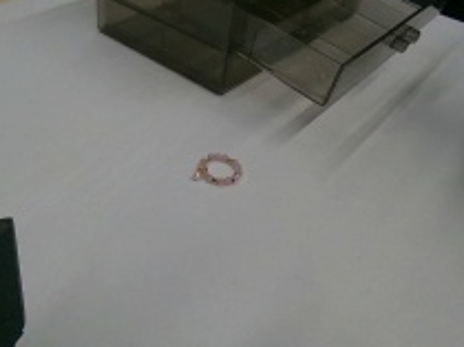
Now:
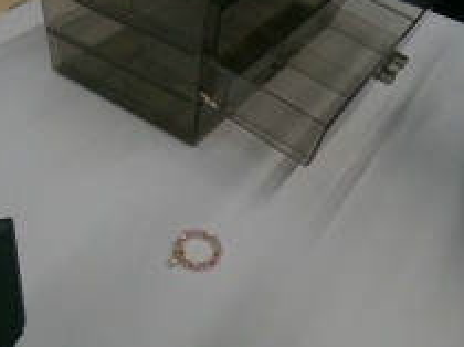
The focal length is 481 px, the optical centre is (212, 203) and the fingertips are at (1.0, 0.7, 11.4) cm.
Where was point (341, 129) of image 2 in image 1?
[357, 93]
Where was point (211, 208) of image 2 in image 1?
[233, 142]
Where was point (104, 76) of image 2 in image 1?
[146, 36]
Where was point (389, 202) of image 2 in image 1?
[399, 153]
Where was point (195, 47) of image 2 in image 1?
out of view
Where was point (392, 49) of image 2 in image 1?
[405, 22]
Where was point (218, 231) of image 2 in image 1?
[239, 157]
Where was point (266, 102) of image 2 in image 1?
[289, 54]
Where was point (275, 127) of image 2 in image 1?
[296, 74]
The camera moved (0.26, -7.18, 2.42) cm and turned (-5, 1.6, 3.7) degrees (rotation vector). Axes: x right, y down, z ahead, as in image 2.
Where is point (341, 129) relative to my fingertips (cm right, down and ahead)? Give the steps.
Same point in image 1: (357, 93)
Lens distortion: small
Without the rotation = (357, 93) rotated by (5, -1.6, -3.7) degrees = (337, 40)
Shift in y = 40 - 129 = -89 px
Pixels from centre = 40 - 203 = -163 px
Depth = (focal length × move down - pixels from centre × move ahead) / shift = (481 × (-7.18) - (-163) × 2.42) / (-89) = (-3453.58 - (-394.46)) / (-89) = -3059.12 / (-89) = 34.4 cm
Right of the camera = (x - centre x) × depth / focal length = (341 - 212) × 34.4 / 481 = 9.2 cm
Down from the camera = (y - centre y) × depth / focal length = (129 - 203) × 34.4 / 481 = -5.3 cm
From the fingertips = (right, down, depth) - fingertips = (9.2, -5.3, 34.4) - (1.0, 0.7, 11.4) = (8.2, -6.0, 23.0) cm
Would the fingertips close on that exact spot? no
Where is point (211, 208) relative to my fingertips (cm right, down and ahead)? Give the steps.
Same point in image 1: (233, 142)
Lens distortion: small
Without the rotation = (233, 142) rotated by (5, -1.6, -3.7) degrees = (214, 98)
Shift in y = 98 - 208 = -110 px
Pixels from centre = 98 - 203 = -105 px
Depth = (focal length × move down - pixels from centre × move ahead) / shift = (481 × (-7.18) - (-105) × 2.42) / (-110) = (-3453.58 - (-254.1)) / (-110) = -3199.48 / (-110) = 29.1 cm
Right of the camera = (x - centre x) × depth / focal length = (211 - 212) × 29.1 / 481 = -0.1 cm
Down from the camera = (y - centre y) × depth / focal length = (208 - 203) × 29.1 / 481 = 0.3 cm
From the fingertips = (right, down, depth) - fingertips = (-0.1, 0.3, 29.1) - (1.0, 0.7, 11.4) = (-1.1, -0.4, 17.7) cm
Would the fingertips close on that exact spot? no
